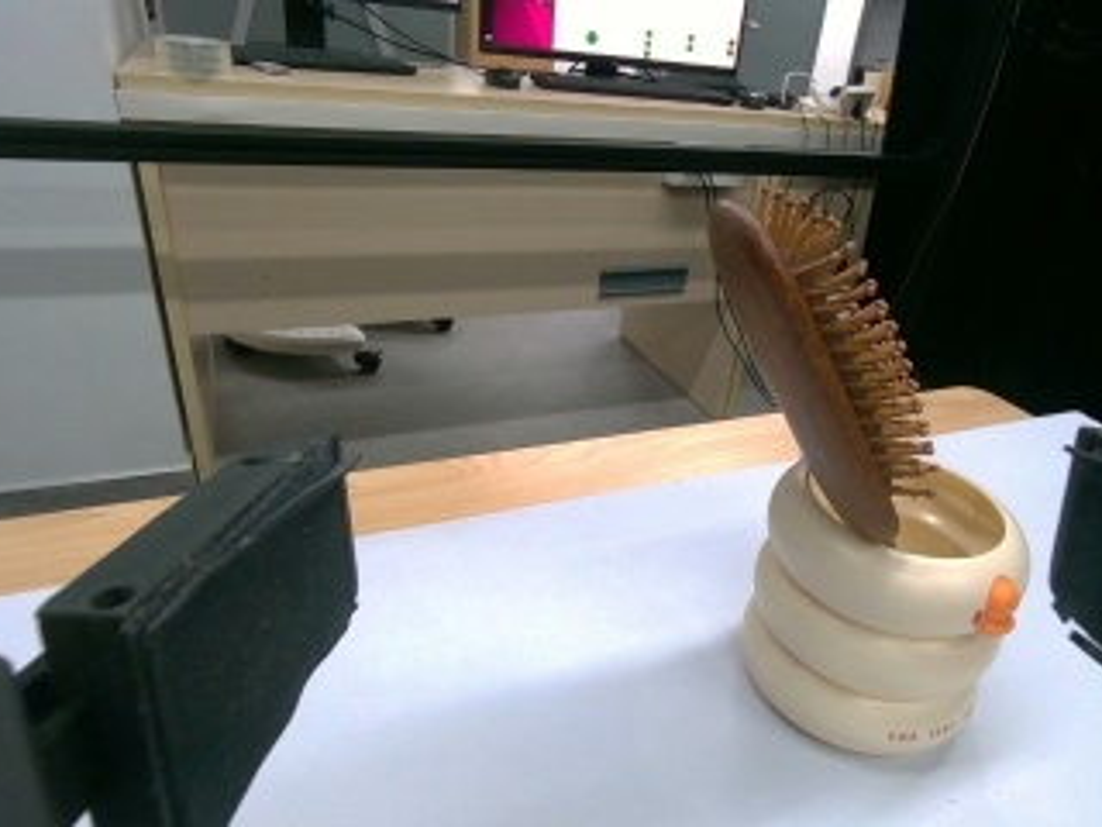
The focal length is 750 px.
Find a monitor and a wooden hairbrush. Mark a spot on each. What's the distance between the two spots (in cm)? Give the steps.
Monitor: pixel (607, 36), depth ≈ 166.3 cm
Wooden hairbrush: pixel (821, 332), depth ≈ 23.2 cm
Offset across the image ≈ 82.4 cm
Depth offset = 166.3 - 23.2 = 143.1 cm
Distance = √(offset across the image² + depth offset²) = √(82.4² + 143.1²) = 165.1 cm
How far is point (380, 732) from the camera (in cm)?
29.5
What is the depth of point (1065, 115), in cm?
135.3
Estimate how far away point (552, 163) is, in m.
1.09
